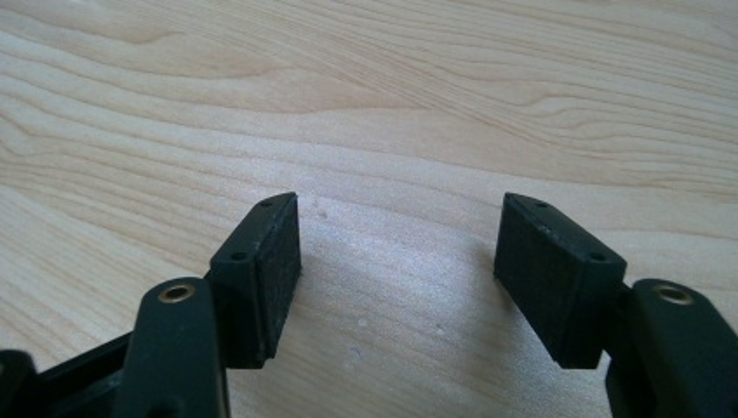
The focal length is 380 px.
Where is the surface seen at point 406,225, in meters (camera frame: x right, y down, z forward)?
(0.012, 0.005, 0.121)

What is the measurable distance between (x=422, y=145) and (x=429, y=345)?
0.07 meters

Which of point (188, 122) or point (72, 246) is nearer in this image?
point (72, 246)

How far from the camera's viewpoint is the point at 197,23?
16.5 cm

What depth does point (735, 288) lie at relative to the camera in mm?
110

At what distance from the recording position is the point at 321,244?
11.8 centimetres

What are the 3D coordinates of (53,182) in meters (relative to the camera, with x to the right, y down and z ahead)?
(-0.108, -0.009, 0.129)

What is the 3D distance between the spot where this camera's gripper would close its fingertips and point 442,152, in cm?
3.8

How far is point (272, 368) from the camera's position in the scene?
10.2cm

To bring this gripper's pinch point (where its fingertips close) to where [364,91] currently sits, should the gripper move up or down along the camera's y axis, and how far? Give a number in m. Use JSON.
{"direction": "up", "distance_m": 0.052}

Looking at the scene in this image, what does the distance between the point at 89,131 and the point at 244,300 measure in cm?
11.7

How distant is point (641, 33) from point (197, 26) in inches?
7.53

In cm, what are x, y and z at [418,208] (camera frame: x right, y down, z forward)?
(1.6, 0.0, 12.4)

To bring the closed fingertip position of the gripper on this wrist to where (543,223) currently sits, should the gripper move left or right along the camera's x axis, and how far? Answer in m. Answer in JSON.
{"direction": "right", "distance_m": 0.028}

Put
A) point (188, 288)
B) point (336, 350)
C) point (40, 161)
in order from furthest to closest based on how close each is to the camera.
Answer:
point (40, 161) > point (336, 350) > point (188, 288)

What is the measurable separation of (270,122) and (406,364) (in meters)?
0.10

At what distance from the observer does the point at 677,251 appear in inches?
4.55

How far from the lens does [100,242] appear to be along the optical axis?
0.12m

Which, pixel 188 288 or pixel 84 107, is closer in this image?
pixel 188 288

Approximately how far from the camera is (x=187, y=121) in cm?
14.0

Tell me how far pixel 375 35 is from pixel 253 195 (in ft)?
0.29

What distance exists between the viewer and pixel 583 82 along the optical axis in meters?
0.15

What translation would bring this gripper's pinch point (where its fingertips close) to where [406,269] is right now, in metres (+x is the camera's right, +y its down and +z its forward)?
(0.003, 0.012, 0.002)

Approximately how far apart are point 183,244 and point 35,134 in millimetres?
78

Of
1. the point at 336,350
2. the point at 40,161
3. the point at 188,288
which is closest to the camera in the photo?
the point at 188,288

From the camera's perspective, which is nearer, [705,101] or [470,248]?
[470,248]

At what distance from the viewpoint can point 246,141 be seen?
0.14 m
